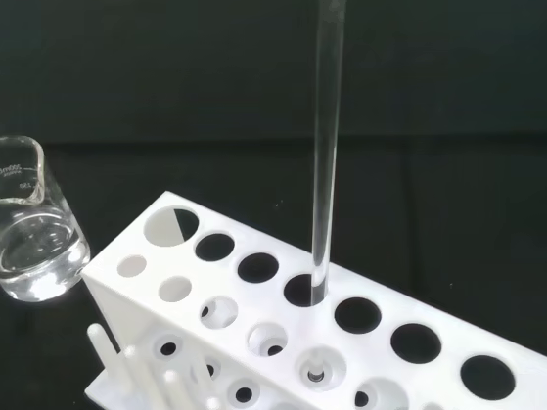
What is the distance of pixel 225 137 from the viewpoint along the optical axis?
1.726ft

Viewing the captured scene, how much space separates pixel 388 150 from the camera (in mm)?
491

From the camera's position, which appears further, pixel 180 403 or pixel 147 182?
pixel 147 182

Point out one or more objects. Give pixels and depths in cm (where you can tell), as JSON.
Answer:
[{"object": "beaker", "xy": [16, 225]}, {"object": "rack", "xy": [357, 358], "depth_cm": 26.2}, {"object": "rod", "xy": [326, 144], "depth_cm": 21.5}]

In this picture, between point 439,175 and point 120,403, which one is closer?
point 120,403

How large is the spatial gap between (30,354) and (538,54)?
0.498 meters

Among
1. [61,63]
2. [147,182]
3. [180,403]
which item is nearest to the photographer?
[180,403]

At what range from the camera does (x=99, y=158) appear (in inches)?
20.64

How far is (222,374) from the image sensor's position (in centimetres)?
35.6

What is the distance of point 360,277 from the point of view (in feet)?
0.963

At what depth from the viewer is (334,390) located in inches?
9.95

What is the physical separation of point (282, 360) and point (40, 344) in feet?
0.662

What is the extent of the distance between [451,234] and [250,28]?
351 mm

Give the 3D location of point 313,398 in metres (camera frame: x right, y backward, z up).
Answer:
(0.017, -0.250, -0.081)

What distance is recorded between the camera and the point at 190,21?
2.244 ft

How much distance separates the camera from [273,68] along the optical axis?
0.596m

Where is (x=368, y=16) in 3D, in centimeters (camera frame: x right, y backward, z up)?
(10.2, -64.7, 20.3)

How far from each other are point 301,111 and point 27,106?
0.275 meters
